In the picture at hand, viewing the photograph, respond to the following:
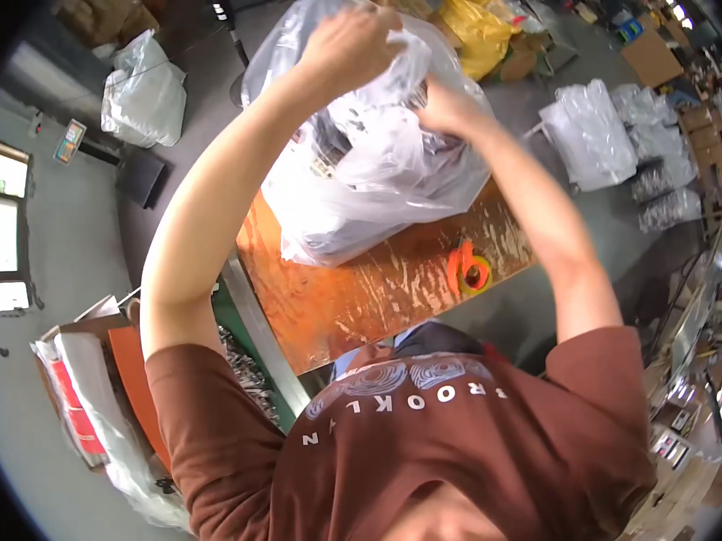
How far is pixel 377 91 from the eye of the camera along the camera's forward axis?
1.102 ft

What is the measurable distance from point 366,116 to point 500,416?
41.0 centimetres

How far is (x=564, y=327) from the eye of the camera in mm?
228

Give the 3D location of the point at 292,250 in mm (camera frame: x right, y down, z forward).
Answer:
(-186, -53, 732)

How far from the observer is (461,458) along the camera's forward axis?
0.167 meters

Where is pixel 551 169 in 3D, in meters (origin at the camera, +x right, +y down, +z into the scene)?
(1.317, -0.716, 1.501)

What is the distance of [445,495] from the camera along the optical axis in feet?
0.480

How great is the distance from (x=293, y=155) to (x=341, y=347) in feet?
1.773

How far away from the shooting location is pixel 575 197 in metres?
1.564

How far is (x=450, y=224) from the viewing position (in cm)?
78.8

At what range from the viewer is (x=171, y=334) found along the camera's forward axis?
15.9cm

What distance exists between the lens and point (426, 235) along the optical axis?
782 mm

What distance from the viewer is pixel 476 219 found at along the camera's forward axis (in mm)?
792

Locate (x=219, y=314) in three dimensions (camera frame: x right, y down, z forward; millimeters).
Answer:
(-434, 134, 761)
